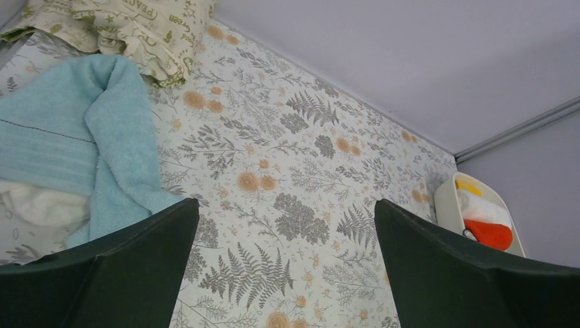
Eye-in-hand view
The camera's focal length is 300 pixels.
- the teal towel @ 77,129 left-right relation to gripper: Left
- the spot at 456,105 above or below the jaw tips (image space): Above
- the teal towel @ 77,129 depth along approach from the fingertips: 19.2 centimeters
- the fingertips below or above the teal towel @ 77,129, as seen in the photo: Below
